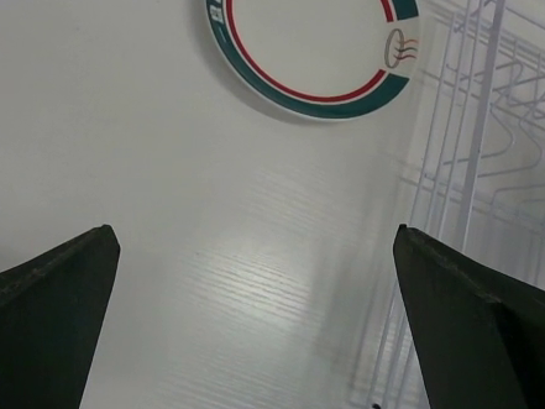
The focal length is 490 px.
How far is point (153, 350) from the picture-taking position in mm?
342

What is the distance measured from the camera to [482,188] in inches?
17.76

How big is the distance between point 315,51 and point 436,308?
337mm

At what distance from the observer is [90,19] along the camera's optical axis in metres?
0.359

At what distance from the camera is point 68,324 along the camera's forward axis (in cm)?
11.6

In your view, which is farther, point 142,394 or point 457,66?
point 457,66

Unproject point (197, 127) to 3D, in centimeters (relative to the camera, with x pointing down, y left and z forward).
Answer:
(-6.0, 5.8, 37.3)

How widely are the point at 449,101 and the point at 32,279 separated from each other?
43.0cm

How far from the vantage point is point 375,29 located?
0.431 metres

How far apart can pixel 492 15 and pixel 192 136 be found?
1.126 feet

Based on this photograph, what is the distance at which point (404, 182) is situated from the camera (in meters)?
0.425

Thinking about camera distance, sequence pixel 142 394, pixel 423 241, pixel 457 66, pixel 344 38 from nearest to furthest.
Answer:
pixel 423 241, pixel 142 394, pixel 344 38, pixel 457 66

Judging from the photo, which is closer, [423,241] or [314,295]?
[423,241]

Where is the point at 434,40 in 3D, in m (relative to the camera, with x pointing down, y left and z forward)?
(-0.159, -0.157, 0.459)

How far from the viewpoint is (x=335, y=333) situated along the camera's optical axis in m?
0.385

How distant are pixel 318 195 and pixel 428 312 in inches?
11.05

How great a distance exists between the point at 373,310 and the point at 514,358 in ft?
1.088

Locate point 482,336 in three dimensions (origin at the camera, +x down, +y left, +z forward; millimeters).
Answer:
(24, -38, 88)

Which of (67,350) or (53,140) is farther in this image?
(53,140)

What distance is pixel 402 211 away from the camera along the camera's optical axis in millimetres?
420

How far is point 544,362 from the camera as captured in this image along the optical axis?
6.8 cm

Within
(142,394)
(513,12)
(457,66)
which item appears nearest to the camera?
(142,394)

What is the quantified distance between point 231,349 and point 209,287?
47 mm
